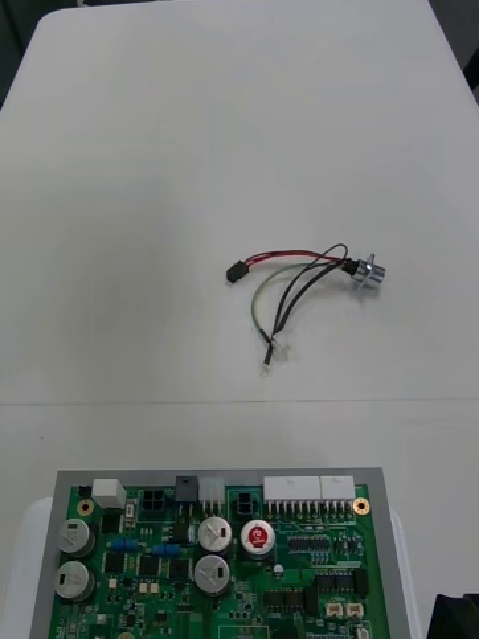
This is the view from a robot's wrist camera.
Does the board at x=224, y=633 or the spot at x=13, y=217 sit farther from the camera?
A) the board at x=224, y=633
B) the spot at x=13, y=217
B
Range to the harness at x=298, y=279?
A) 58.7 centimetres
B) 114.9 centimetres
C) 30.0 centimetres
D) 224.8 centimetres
A
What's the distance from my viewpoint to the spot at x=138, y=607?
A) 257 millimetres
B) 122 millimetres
A
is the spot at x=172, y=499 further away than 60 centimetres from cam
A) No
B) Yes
A
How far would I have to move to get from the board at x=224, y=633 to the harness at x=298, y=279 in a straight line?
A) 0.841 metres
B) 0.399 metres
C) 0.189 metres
B
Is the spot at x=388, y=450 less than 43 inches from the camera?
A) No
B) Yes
B
